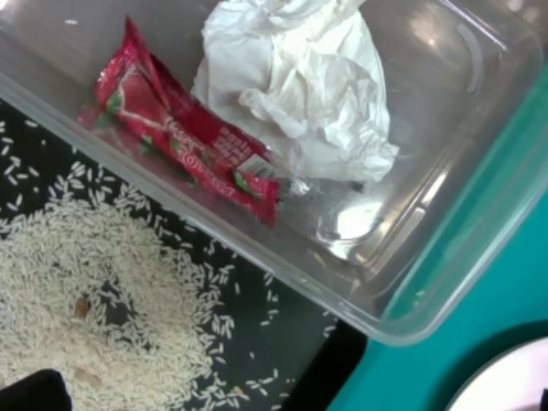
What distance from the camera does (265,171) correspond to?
8.54 inches

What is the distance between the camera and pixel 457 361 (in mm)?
297

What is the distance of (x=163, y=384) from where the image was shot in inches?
11.76

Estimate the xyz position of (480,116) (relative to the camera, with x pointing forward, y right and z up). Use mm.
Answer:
(285, 122, 52)

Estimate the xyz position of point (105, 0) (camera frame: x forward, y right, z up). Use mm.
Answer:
(284, -93, 113)

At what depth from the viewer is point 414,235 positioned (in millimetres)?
293

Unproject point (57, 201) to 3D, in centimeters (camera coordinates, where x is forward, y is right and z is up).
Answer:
(29.3, -12.4, 0.2)

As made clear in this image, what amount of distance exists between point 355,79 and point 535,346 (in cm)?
19.3

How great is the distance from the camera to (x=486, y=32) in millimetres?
281

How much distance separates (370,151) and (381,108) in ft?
0.080

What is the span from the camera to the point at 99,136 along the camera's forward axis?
0.200 metres

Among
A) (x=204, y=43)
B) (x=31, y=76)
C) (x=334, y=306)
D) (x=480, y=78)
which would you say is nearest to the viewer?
(x=334, y=306)

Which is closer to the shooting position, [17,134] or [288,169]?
[288,169]

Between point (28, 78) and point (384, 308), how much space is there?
21.5cm

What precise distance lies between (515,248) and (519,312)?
0.133 feet

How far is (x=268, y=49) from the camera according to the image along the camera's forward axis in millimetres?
255

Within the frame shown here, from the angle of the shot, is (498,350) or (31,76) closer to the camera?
(31,76)

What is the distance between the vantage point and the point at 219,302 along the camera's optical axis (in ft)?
0.972

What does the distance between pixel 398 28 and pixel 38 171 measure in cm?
22.2

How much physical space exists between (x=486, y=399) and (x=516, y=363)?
0.030 m

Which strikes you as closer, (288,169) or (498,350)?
(288,169)

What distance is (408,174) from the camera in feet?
0.955

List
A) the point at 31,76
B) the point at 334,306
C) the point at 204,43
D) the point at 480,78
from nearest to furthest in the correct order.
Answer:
the point at 334,306, the point at 31,76, the point at 204,43, the point at 480,78
